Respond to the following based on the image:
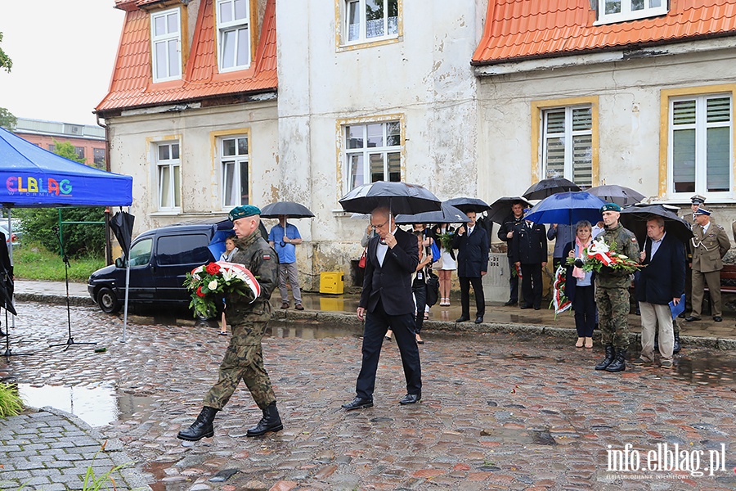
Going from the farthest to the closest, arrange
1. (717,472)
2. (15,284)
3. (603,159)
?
1. (15,284)
2. (603,159)
3. (717,472)

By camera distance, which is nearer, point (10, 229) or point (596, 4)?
point (10, 229)

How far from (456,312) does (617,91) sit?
524 cm

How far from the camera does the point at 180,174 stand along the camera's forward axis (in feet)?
68.1

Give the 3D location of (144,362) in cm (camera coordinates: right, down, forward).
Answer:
(-300, 156, 980)

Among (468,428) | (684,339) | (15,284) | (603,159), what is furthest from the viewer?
(15,284)

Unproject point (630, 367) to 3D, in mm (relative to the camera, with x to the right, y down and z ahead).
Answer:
(3223, 1493, 8992)

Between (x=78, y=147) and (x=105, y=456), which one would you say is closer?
(x=105, y=456)

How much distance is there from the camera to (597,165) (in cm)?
1427

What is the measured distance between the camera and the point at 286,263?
14.8 m

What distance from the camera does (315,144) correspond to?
17531 mm

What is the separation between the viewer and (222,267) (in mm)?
5980

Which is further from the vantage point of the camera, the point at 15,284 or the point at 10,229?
the point at 15,284

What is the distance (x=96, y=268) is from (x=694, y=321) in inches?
691

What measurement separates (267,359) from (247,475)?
177 inches

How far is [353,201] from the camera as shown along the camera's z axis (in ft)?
25.3

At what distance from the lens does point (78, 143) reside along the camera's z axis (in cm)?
7794

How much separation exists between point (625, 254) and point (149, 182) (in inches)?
627

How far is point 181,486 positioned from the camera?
5.14m

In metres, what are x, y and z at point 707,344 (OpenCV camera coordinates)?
(4.82, 1.41, 10.38)

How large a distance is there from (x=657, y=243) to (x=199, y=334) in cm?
735

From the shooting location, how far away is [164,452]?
5887mm

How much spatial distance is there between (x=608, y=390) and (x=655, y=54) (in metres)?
8.04
